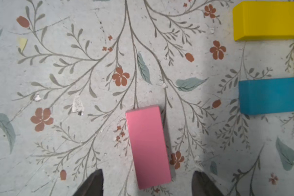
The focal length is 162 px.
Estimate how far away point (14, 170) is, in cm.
13.5
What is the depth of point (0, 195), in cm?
13.3
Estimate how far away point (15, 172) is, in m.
0.135
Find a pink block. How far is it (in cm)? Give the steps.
Pixel: (148, 147)
Edges: (131, 150), (165, 144)
Apparent size = √((165 − 131)² + (150 − 144)²) = 35 px
Actual size ≈ 2.8 cm
Depth = focal length × actual size ÷ apparent size = 162 × 2.8 ÷ 35 = 13.0 cm
